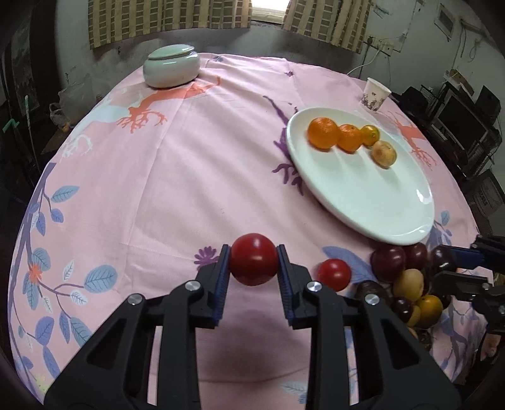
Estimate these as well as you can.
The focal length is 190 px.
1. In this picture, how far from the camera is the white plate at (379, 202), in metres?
~0.221 m
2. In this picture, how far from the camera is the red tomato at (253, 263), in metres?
~0.103 m
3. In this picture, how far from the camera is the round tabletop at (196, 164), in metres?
~0.223 m
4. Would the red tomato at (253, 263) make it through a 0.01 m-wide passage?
no
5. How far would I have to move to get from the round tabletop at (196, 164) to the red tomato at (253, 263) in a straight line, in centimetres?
~15.8 cm
